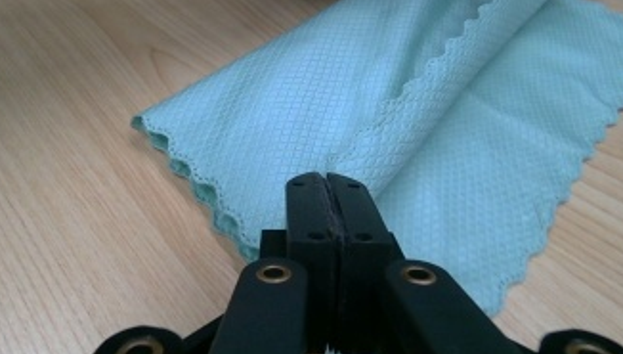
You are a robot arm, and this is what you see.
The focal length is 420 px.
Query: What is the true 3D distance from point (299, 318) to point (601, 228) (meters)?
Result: Looks like 0.131 meters.
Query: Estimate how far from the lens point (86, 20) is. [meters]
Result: Approximately 0.198 meters.
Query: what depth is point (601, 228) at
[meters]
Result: It's about 0.145 meters away.
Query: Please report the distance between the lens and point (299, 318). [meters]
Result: The camera is 0.060 meters from point (299, 318).
